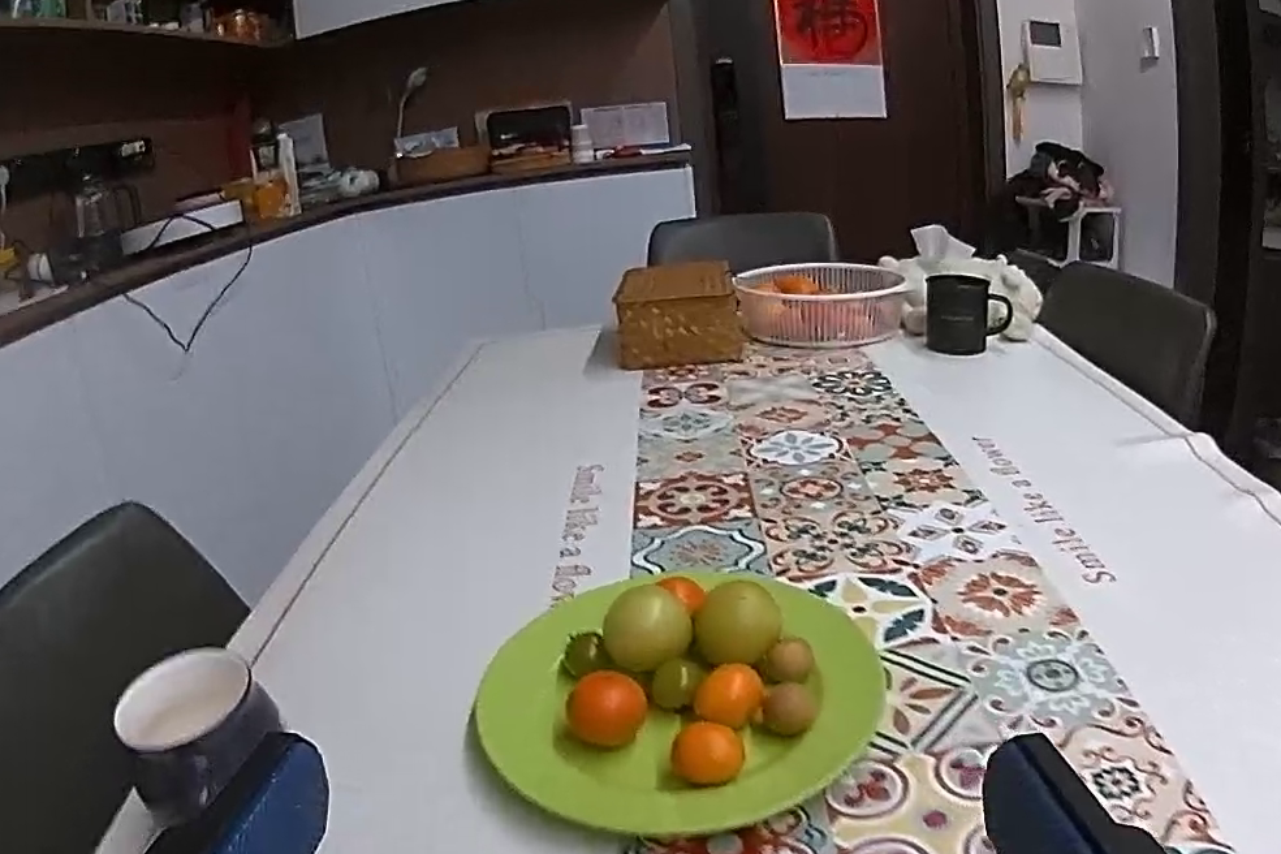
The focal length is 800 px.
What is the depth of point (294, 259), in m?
1.551
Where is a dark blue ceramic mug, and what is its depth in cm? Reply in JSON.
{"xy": [160, 723], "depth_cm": 33.4}
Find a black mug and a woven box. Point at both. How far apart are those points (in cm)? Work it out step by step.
Black mug: at (957, 300), depth ≈ 96.1 cm
Woven box: at (674, 311), depth ≈ 99.3 cm
Difference across the image ≈ 36.7 cm
Depth difference = 99.3 - 96.1 = 3.2 cm
Straight-line distance = √(difference across the image² + depth difference²) = √(36.7² + 3.2²) = 36.8 cm
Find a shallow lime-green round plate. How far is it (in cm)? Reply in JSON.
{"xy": [632, 788], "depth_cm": 37.1}
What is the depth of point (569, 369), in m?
1.060
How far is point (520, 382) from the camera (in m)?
1.039
